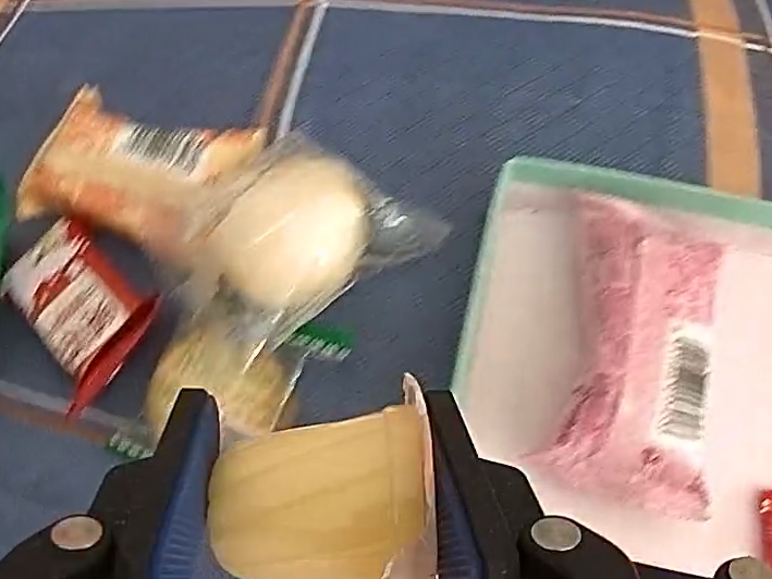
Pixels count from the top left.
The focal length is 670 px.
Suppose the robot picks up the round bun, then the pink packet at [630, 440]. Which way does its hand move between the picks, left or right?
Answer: Right.
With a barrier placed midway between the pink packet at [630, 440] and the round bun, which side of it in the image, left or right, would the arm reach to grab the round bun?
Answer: Left.
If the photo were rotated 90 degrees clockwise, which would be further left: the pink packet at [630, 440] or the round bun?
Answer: The pink packet.
